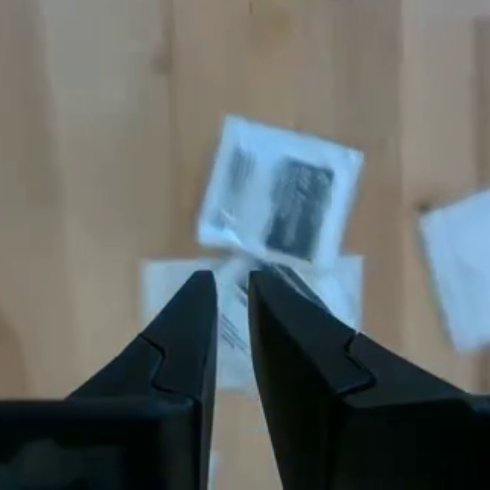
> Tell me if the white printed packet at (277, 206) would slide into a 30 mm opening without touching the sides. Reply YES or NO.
NO
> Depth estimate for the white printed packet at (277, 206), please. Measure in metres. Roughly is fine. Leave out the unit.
0.19
